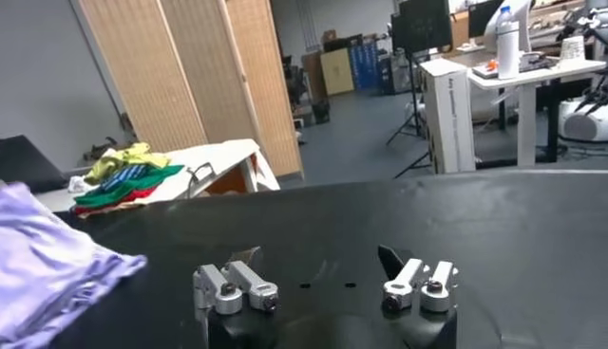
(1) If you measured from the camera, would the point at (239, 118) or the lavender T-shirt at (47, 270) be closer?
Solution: The lavender T-shirt at (47, 270)
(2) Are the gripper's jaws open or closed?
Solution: It's hard to say for certain, as the fingertips aren't clearly visible against the dark surface.
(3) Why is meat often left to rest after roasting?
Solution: Resting lets the juices settle so that less is lost when the meat is cut.
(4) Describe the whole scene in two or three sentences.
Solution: A dark work surface fills the foreground, with metallic gripper parts at the bottom and a lavender cloth on the left. Behind it, a pile of colourful fabric lies on a white table near tall wood-toned panels. Further back is a cluttered room with a grey floor, a white desk with a bottle on it, and a dark screen on a stand.
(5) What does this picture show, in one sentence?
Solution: It shows a robot's view over a dark table with a lavender cloth on it, in a cluttered workspace with more fabric piled on a white table behind.
